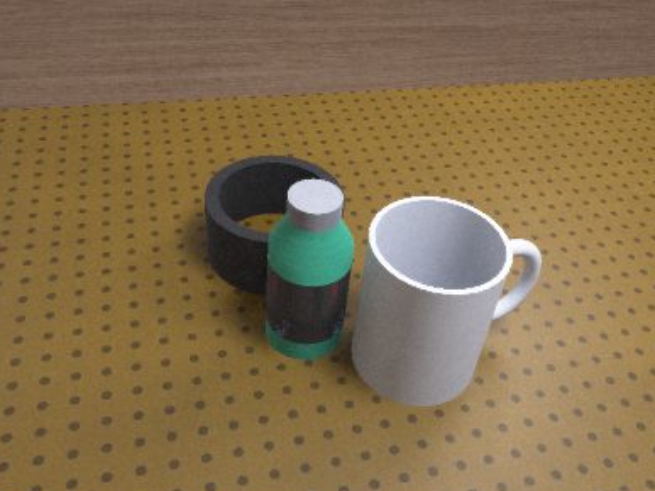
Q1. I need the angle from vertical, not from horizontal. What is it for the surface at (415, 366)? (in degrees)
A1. about 0 deg

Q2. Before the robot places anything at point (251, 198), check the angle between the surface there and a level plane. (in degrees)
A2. about 90 deg

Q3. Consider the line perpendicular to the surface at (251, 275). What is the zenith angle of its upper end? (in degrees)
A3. about 90 deg

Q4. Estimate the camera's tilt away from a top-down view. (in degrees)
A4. about 48 deg

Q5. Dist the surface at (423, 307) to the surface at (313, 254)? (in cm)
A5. about 7 cm

